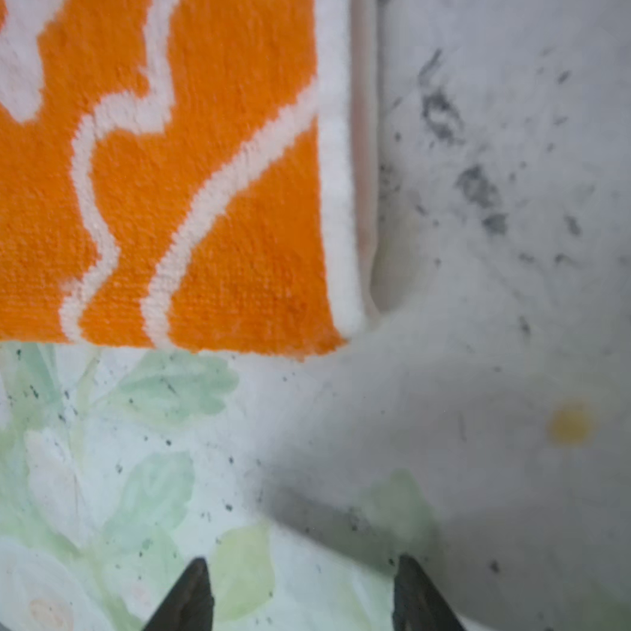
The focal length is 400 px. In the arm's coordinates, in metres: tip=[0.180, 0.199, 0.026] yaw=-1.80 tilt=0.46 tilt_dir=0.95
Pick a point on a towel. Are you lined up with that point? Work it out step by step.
Towel: at (51, 155)
Where the gripper would land: (320, 538)
Gap right in the picture ≈ -0.071 m
Gap up in the picture ≈ 0.090 m
Picture right, in the arm's axes = (cos(yaw), sin(yaw)) = (cos(-1.80), sin(-1.80)) = (-0.227, -0.974)
Picture up, in the arm's axes = (-sin(yaw), cos(yaw)) = (0.974, -0.227)
Move = gap right · picture right + gap up · picture up = -0.071 · (-0.227, -0.974) + 0.090 · (0.974, -0.227) = (0.104, 0.049) m
Goal = tip + move = (0.180, 0.199) + (0.104, 0.049) = (0.284, 0.248) m
Distance to move = √(0.104² + 0.049²) = 0.115 m
Lined up (within 0.02 m)? 0.115 ≥ 0.02, so no
